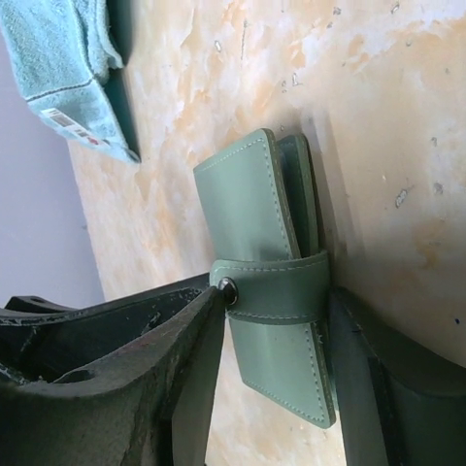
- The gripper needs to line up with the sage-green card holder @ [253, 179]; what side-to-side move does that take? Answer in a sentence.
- The horizontal offset in the image from the tool tip to the sage-green card holder is 0.9 centimetres to the left.
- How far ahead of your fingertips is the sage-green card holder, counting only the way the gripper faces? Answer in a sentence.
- Ignoring sideways offset, the sage-green card holder is ahead of the fingertips along the gripper's axis by 3.3 centimetres.
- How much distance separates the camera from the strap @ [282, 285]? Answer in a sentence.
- The camera is separated from the strap @ [282, 285] by 14.1 centimetres.
